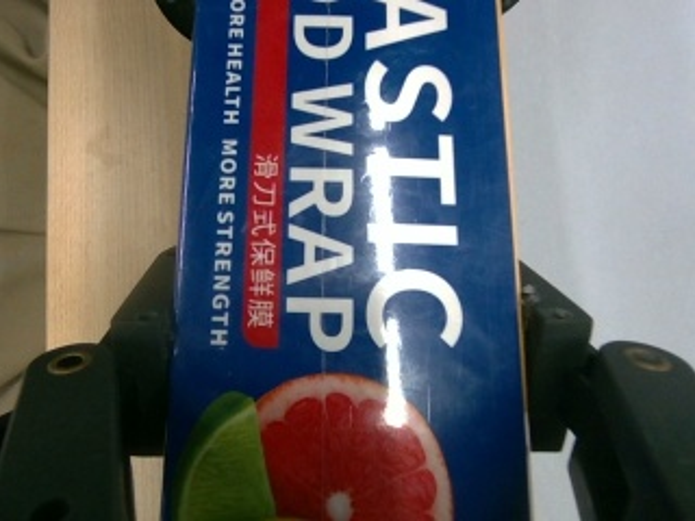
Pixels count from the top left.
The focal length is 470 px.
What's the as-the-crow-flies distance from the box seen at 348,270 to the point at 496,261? 0.9 inches
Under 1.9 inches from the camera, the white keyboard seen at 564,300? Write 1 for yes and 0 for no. no white keyboard in view
